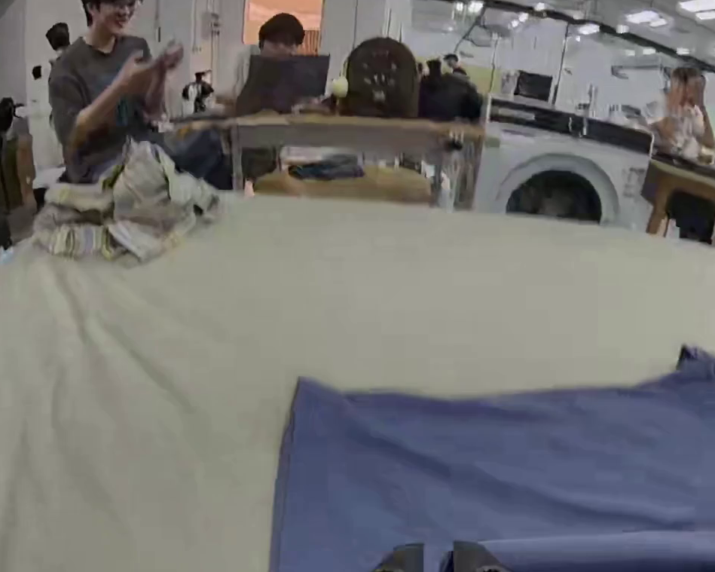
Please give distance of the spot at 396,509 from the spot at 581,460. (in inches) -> 6
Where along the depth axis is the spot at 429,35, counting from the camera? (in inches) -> 255
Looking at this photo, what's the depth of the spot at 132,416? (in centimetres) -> 34
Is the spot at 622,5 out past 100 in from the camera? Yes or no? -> yes
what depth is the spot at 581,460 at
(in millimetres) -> 294
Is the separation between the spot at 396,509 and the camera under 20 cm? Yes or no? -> no
